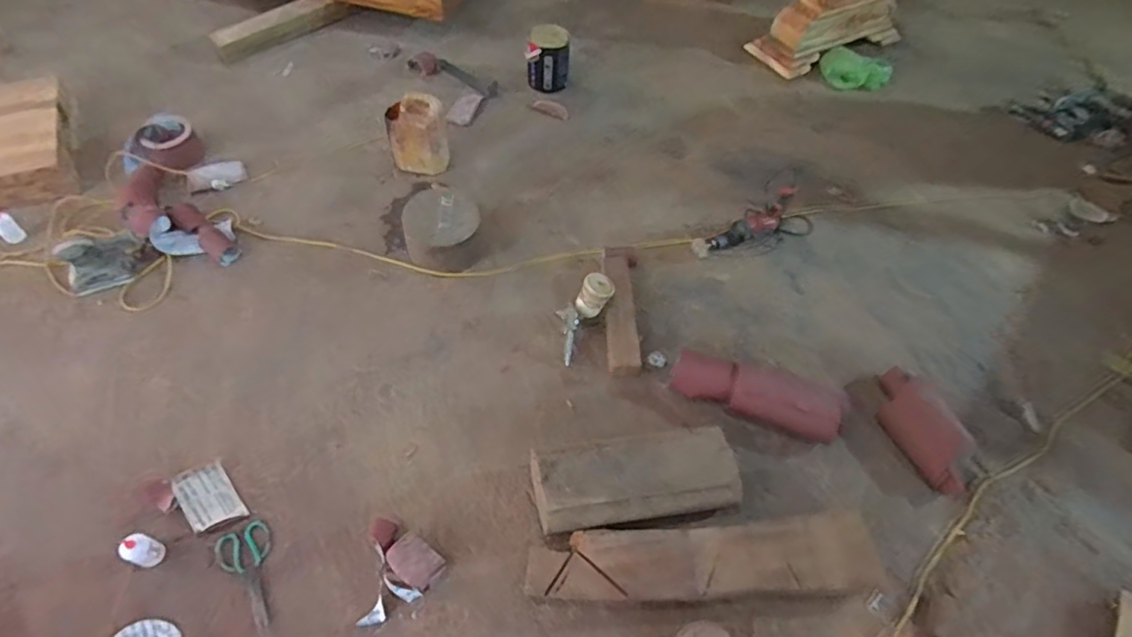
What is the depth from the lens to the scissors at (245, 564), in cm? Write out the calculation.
Opposite edges: (262, 519), (259, 631)
Real size parallel to the image plane ≈ 25.1 cm
Size in pixels = sqrt((262 - 259)^2 + (631 - 519)^2) = 112 px
Focal length ≈ 570 px
Distance = focal length * real size / size in pixels = 570 * 25.1 / 112 = 127.7 cm
